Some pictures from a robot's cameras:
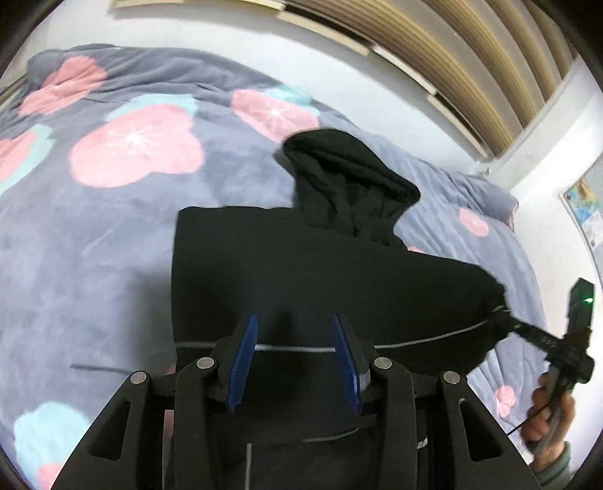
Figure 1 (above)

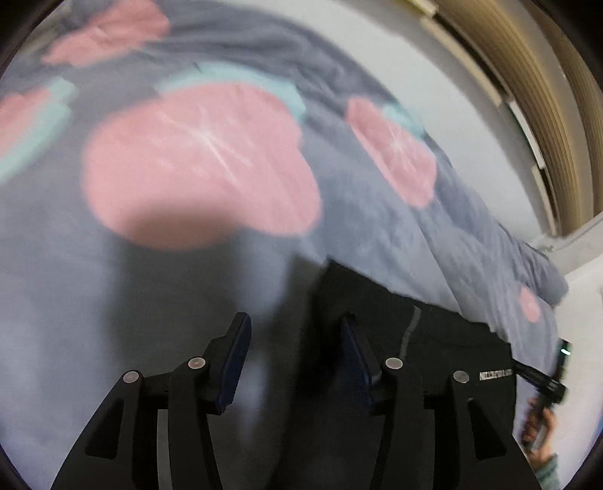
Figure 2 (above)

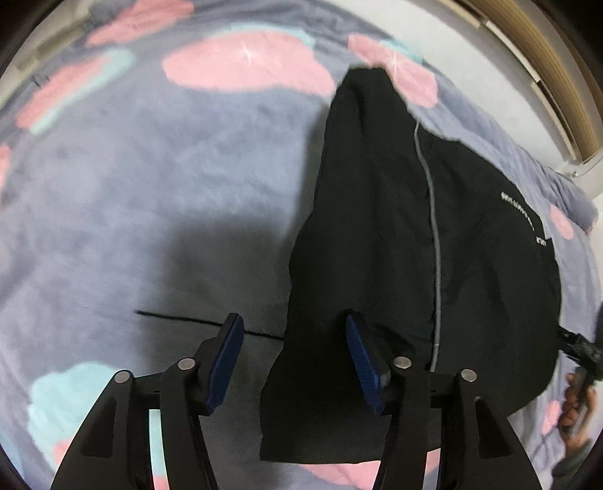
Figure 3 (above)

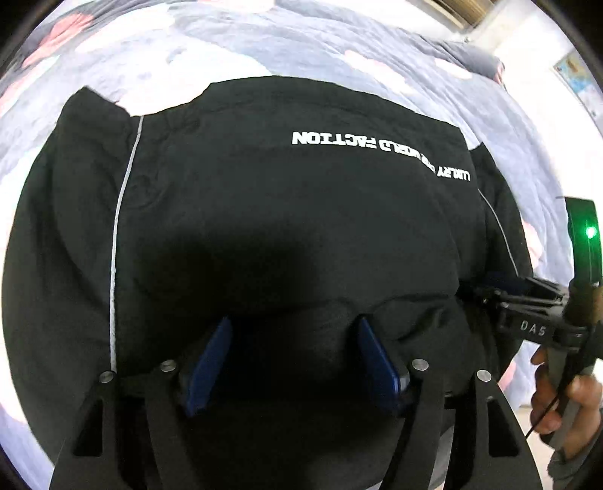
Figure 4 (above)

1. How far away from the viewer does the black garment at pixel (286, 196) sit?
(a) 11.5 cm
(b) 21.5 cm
(a)
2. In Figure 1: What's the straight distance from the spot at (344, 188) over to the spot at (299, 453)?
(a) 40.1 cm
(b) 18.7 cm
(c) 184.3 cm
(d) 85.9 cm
(a)
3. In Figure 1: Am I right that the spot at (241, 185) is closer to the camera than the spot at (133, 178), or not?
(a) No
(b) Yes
(a)
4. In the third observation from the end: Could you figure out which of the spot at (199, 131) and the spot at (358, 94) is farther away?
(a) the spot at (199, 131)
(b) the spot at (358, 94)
(b)
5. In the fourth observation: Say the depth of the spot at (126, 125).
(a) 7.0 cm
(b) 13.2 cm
(b)
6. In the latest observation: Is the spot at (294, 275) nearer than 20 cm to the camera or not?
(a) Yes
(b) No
(a)
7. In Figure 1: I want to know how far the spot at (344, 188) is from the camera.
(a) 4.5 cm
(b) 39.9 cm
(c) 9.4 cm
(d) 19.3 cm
(b)
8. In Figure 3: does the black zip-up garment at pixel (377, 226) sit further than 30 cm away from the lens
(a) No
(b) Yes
(a)
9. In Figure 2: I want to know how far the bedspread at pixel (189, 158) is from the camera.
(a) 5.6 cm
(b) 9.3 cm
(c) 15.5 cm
(c)
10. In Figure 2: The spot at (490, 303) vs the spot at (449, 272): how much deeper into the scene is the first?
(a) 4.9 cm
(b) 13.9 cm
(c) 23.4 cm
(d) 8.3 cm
(a)
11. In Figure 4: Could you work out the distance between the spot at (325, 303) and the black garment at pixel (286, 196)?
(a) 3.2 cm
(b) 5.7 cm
(b)
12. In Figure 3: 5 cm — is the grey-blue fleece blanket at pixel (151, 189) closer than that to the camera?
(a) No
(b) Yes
(a)
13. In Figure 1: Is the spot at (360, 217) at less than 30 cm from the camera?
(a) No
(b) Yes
(a)
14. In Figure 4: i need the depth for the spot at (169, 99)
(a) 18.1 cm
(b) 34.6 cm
(a)
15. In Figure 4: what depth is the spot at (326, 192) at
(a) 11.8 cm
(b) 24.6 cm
(a)
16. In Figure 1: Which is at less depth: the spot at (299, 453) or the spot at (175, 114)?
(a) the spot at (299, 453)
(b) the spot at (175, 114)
(a)
